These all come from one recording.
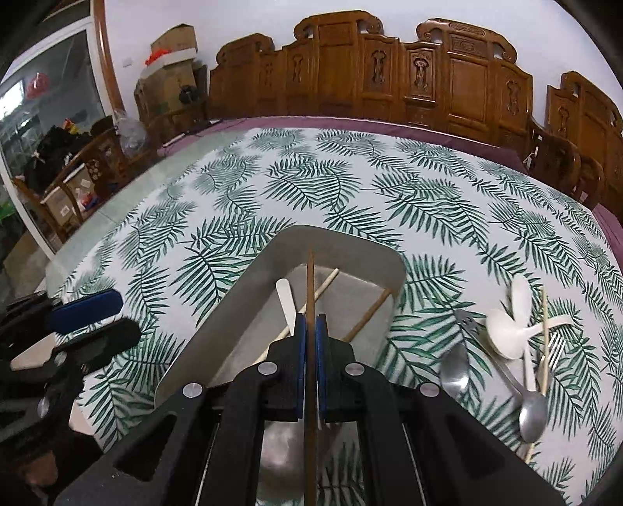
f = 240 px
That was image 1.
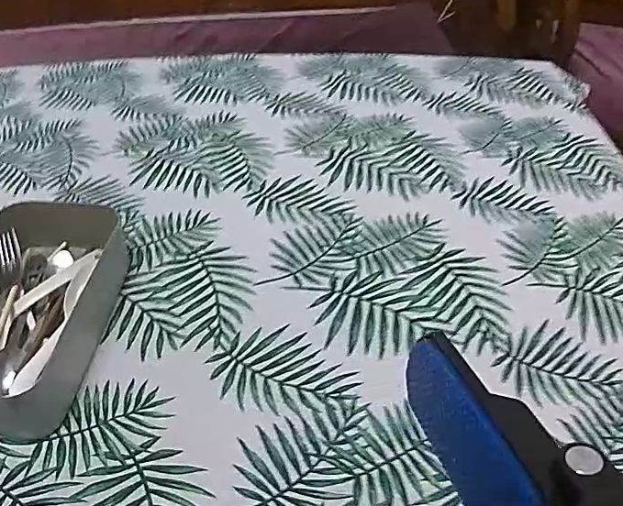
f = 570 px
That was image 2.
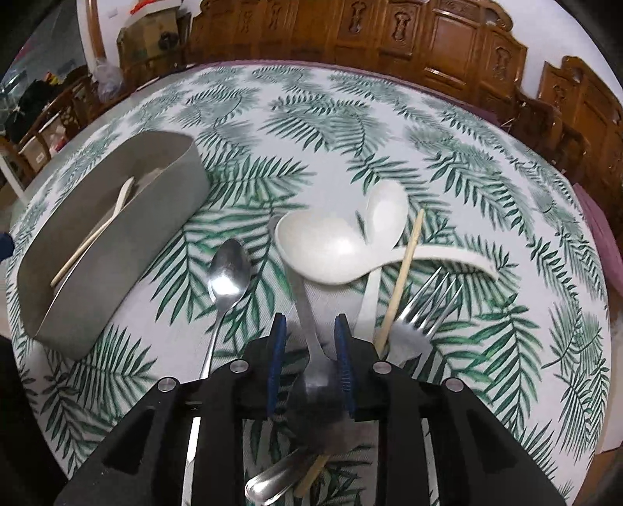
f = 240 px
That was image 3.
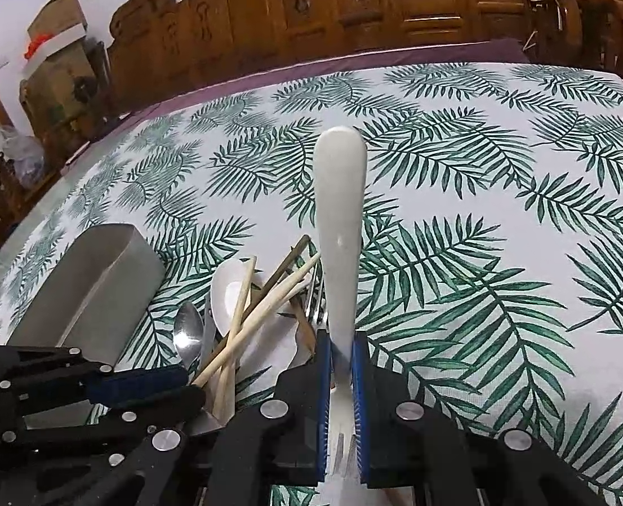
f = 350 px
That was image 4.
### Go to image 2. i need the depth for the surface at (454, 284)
around 47.1 centimetres

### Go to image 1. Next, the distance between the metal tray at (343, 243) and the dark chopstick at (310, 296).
around 8.7 centimetres

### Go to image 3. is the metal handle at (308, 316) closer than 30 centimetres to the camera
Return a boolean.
true

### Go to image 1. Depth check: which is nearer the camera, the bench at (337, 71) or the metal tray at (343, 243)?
the metal tray

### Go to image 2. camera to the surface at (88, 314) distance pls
around 39.1 centimetres

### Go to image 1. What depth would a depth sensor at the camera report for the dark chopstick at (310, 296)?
around 15.2 centimetres

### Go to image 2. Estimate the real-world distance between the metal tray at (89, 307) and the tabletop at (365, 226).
around 26.1 centimetres

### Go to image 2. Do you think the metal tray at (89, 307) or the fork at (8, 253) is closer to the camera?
the metal tray

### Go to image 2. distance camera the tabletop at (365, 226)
around 53.0 centimetres

